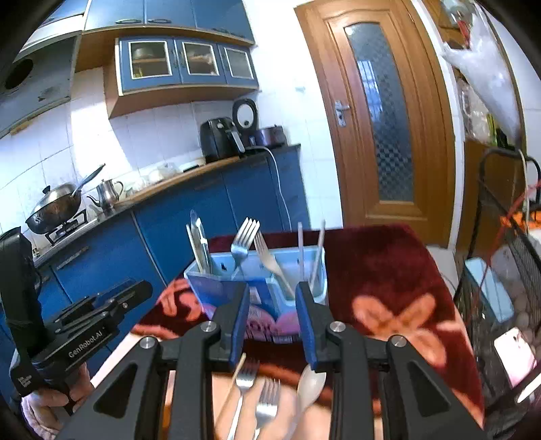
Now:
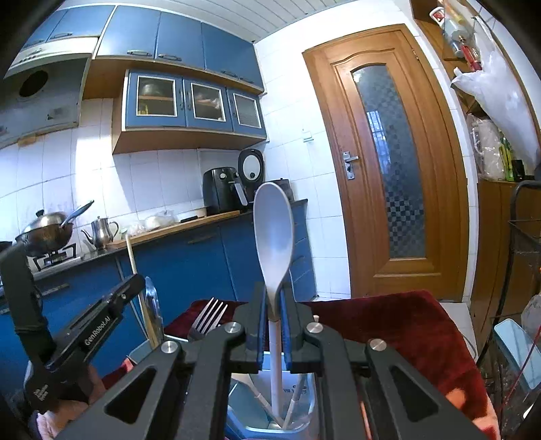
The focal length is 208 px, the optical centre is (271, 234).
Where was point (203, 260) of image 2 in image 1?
[209, 204]
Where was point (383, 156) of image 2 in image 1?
[375, 104]
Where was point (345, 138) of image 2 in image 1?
[337, 88]
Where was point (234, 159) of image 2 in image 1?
[228, 109]
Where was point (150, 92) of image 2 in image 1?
[143, 55]
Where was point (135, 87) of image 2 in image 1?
[127, 53]
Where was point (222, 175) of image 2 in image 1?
[219, 125]
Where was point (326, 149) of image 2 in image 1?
[318, 98]
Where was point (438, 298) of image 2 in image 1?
[425, 241]
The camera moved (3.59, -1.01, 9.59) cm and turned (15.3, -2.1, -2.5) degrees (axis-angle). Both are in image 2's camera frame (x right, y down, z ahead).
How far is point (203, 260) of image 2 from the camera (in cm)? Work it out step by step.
Same point in image 1: (209, 204)
Lens distortion: small
Corrected for the turn = (209, 204) rotated by (-15.3, 2.1, 2.5) degrees = (218, 257)
Parallax in x = 218 − 203 = 15 px
Pixels from centre = 218 − 271 = -53 px
Depth = (focal length × move right − pixels from centre × move ahead) / parallax = (208 × 3.59 − (-53) × 9.59) / 15 = (746.72 − (-508.27)) / 15 = 1254.99 / 15 = 83.7 cm
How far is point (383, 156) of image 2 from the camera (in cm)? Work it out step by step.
Same point in image 1: (375, 104)
Lens distortion: too large to triangulate
Depth ≈ 106.0 cm
